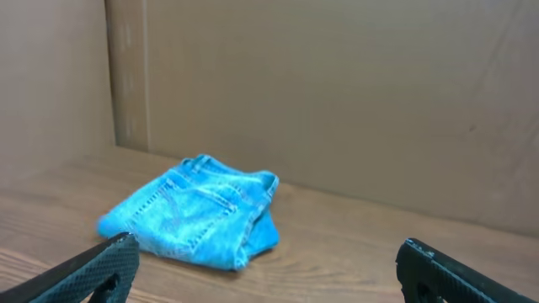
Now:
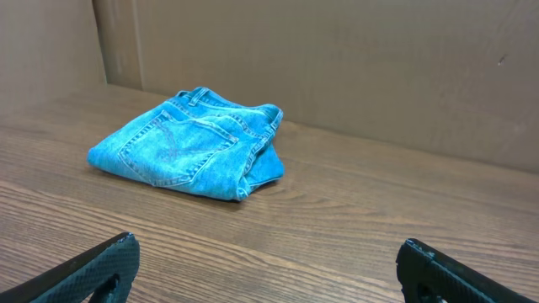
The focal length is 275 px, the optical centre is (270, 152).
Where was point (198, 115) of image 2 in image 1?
[200, 182]
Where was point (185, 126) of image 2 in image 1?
[188, 195]
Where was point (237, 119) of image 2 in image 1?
[235, 187]
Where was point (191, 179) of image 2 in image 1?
[192, 250]
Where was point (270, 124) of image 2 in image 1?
[267, 192]
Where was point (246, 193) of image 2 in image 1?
[243, 263]
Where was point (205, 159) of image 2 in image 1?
[206, 229]
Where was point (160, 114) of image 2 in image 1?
[165, 182]
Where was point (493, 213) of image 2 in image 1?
hidden
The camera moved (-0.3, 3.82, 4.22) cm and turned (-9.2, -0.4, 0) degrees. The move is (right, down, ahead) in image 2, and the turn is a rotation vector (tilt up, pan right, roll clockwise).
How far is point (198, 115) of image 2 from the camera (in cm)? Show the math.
In image 1: (200, 182)
Lens distortion: small
Corrected for the turn = (200, 182) rotated by (9.2, 0.4, 0) degrees = (202, 138)
Parallax in y = 138 − 115 = 23 px
Pixels from centre = 138 − 152 = -14 px
Depth = (focal length × move down − pixels from centre × move ahead) ÷ parallax = (275 × 3.82 − (-14) × 4.22) ÷ 23 = (1050.5 − (-59.08)) ÷ 23 = 1109.58 ÷ 23 = 48.2 cm
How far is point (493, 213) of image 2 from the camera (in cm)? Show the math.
In image 1: hidden, so can't triangulate
Depth ≈ 42.4 cm
